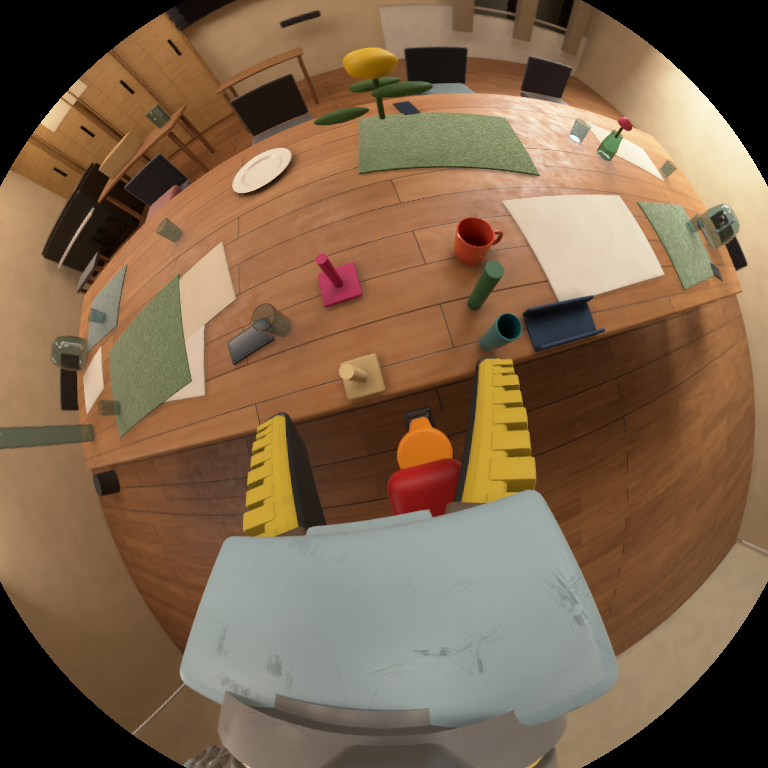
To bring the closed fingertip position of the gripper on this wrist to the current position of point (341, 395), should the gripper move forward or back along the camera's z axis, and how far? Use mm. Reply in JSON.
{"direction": "forward", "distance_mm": 458}

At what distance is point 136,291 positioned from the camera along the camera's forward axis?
74.6 cm

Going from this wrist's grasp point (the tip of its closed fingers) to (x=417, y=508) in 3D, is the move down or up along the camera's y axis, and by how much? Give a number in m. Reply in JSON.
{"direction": "down", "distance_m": 0.051}

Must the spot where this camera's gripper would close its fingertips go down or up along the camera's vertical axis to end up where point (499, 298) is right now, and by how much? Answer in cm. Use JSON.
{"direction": "up", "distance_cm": 22.0}

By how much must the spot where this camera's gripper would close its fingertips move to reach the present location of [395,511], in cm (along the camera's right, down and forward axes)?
(0.6, 5.5, -1.1)

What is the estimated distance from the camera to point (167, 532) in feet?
5.111

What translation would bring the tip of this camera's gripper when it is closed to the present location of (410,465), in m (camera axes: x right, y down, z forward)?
(0.026, 0.067, 0.108)

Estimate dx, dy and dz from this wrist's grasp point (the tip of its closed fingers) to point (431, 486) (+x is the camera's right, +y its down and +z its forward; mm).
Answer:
(24, 38, -16)

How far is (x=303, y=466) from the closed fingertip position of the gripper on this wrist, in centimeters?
5.2

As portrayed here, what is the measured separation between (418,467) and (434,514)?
2.7 cm

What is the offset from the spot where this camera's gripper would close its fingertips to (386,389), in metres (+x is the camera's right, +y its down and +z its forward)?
(0.006, -0.001, 0.446)

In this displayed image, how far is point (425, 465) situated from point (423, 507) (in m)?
0.023

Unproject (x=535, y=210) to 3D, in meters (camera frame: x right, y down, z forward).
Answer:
(0.444, -0.508, 0.552)

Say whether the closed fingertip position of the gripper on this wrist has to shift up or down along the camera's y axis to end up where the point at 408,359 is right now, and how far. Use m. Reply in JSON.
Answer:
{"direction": "up", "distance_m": 0.069}

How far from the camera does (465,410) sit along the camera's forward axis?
1.315 meters

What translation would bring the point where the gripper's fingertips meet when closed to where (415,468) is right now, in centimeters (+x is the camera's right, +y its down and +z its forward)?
(1.7, 3.2, -0.5)

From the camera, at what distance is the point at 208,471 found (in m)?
1.499

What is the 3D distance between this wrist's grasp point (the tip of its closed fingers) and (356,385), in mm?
447

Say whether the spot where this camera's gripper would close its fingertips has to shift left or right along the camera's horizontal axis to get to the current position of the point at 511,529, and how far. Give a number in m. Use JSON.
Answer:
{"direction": "right", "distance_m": 0.023}

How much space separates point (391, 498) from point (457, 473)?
0.122ft
